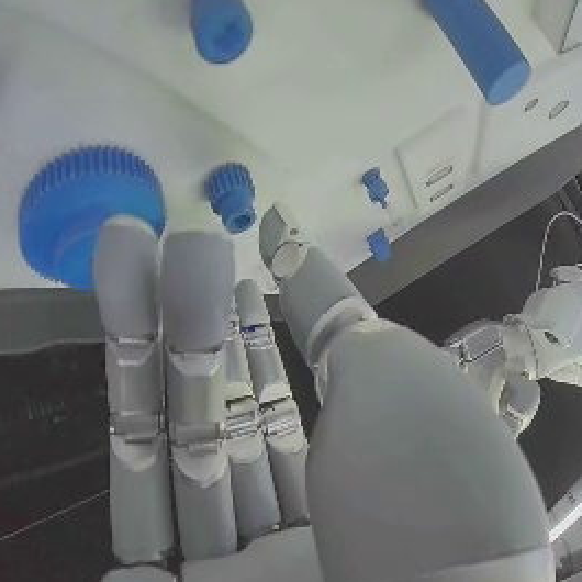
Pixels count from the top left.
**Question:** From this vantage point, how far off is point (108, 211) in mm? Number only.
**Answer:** 98

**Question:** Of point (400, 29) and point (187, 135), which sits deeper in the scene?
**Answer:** point (187, 135)

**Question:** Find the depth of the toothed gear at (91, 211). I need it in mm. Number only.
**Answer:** 94

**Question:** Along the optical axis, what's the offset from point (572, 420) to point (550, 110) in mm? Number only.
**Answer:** -688

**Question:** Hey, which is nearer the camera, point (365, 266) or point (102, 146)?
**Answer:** point (102, 146)

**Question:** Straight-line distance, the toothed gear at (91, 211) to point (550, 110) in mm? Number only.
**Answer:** 303

